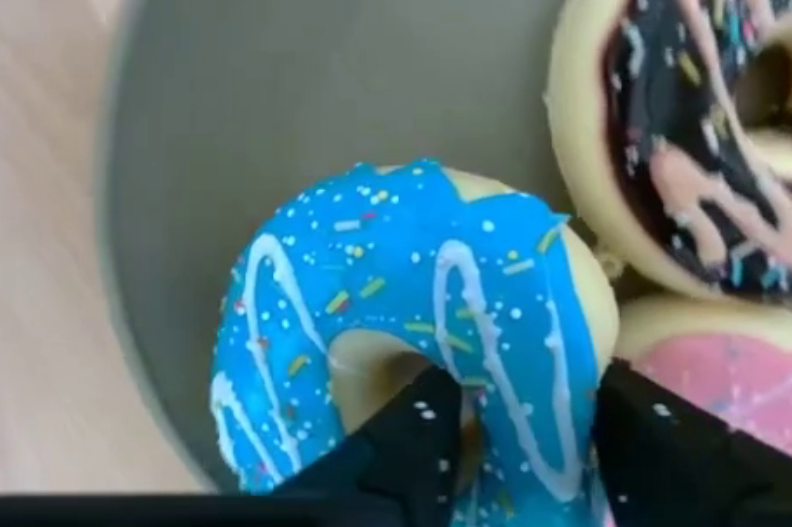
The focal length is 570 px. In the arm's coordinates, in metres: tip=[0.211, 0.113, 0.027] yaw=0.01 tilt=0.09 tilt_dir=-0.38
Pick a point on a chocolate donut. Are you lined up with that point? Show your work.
Chocolate donut: at (766, 115)
Going straight down, the gripper lands at: (524, 378)
Gap right in the picture ~ 0.053 m
Gap up in the picture ~ 0.046 m
Picture right, in the arm's axes = (cos(yaw), sin(yaw)) = (cos(0.01), sin(0.01)) = (1.000, 0.010)
Picture up, in the arm's axes = (-sin(yaw), cos(yaw)) = (-0.010, 1.000)
Move = gap right * picture right + gap up * picture up = 0.053 * (1.000, 0.010) + 0.046 * (-0.010, 1.000) = (0.053, 0.047) m
New position = tip + move = (0.211, 0.113) + (0.053, 0.047) = (0.264, 0.160) m
Distance to move = sqrt(0.053**2 + 0.047**2) = 0.071 m
Lined up (within 0.02 m)? 0.071 >= 0.02, so no
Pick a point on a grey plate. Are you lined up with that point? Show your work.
Grey plate: at (209, 159)
Going straight down, the gripper lands at: (524, 378)
Gap right in the picture ~ -0.065 m
Gap up in the picture ~ 0.037 m
Picture right, in the arm's axes = (cos(yaw), sin(yaw)) = (cos(0.01), sin(0.01)) = (1.000, 0.010)
Picture up, in the arm's axes = (-sin(yaw), cos(yaw)) = (-0.010, 1.000)
Move = gap right * picture right + gap up * picture up = -0.065 * (1.000, 0.010) + 0.037 * (-0.010, 1.000) = (-0.065, 0.036) m
New position = tip + move = (0.211, 0.113) + (-0.065, 0.036) = (0.146, 0.149) m
Distance to move = sqrt((-0.065)**2 + 0.036**2) = 0.074 m
Lined up (within 0.02 m)? 0.074 >= 0.02, so no
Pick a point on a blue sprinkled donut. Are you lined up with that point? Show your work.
Blue sprinkled donut: at (416, 343)
Going straight down, the gripper lands at: (524, 378)
Gap right in the picture ~ -0.020 m
Gap up in the picture ~ 0.014 m
Picture right, in the arm's axes = (cos(yaw), sin(yaw)) = (cos(0.01), sin(0.01)) = (1.000, 0.010)
Picture up, in the arm's axes = (-sin(yaw), cos(yaw)) = (-0.010, 1.000)
Move = gap right * picture right + gap up * picture up = -0.020 * (1.000, 0.010) + 0.014 * (-0.010, 1.000) = (-0.020, 0.014) m
New position = tip + move = (0.211, 0.113) + (-0.020, 0.014) = (0.191, 0.127) m
Distance to move = sqrt((-0.020)**2 + 0.014**2) = 0.024 m
Lined up (within 0.02 m)? 0.024 >= 0.02, so no
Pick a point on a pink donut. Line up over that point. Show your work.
Pink donut: at (782, 409)
Going straight down, the gripper lands at: (524, 378)
Gap right in the picture ~ 0.050 m
Gap up in the picture ~ -0.005 m
Picture right, in the arm's axes = (cos(yaw), sin(yaw)) = (cos(0.01), sin(0.01)) = (1.000, 0.010)
Picture up, in the arm's axes = (-sin(yaw), cos(yaw)) = (-0.010, 1.000)
Move = gap right * picture right + gap up * picture up = 0.050 * (1.000, 0.010) + (-0.005) * (-0.010, 1.000) = (0.050, -0.005) m
New position = tip + move = (0.211, 0.113) + (0.050, -0.005) = (0.261, 0.108) m
Distance to move = sqrt(0.050**2 + (-0.005)**2) = 0.050 m
Lined up before moving (within 0.02 m)? 0.050 >= 0.02, so no
